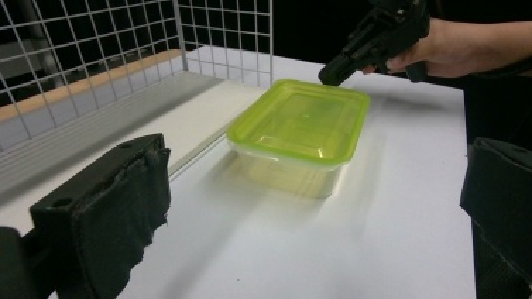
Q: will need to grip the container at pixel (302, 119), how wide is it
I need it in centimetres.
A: about 11.5cm
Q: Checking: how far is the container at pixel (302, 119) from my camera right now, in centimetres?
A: about 33.9cm
